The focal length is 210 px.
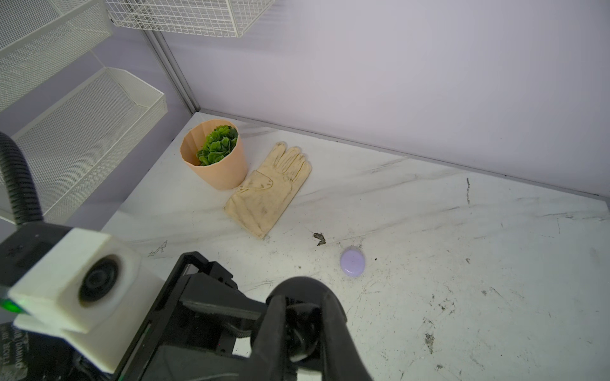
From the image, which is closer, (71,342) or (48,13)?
(71,342)

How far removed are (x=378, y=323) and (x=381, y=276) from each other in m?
0.078

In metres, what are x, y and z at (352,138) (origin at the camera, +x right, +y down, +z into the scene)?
(0.152, -0.125, 0.628)

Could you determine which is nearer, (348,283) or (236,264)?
(348,283)

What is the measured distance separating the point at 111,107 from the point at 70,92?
0.072 metres

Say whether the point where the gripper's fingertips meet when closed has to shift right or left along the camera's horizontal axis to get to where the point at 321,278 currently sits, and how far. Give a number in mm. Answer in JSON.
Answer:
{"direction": "right", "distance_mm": 43}

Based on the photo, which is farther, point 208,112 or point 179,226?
point 208,112

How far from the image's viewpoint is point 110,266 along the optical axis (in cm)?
10.4

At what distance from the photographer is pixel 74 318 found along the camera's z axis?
0.089m

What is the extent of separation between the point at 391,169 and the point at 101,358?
57.4 centimetres

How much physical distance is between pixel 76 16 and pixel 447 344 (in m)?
0.776

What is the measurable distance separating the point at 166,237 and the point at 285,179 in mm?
313

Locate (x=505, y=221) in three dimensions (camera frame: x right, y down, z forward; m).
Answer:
(0.448, 0.077, 0.469)

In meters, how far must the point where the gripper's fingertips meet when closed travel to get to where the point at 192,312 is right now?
0.097

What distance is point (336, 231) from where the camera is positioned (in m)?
0.485

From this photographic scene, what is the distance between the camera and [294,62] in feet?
1.677

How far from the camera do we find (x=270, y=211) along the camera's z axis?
51.7cm

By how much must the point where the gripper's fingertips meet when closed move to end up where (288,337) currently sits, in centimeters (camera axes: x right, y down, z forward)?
(-0.4, 1.2, -0.1)

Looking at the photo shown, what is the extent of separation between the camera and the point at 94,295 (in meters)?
0.098

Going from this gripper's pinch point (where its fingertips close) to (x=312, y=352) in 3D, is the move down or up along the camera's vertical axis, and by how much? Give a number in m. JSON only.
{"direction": "down", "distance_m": 0.021}

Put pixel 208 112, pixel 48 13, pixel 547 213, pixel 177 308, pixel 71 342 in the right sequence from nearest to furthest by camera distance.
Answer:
pixel 71 342 < pixel 177 308 < pixel 48 13 < pixel 547 213 < pixel 208 112

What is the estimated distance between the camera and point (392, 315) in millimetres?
397

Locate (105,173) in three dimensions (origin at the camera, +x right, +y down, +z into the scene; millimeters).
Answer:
(-393, -20, 430)

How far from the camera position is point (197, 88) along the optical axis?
699mm

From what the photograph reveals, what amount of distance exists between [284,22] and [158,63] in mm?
422

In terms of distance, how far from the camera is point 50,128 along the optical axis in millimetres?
418

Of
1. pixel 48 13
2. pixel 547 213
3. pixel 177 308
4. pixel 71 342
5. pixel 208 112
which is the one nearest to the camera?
pixel 71 342
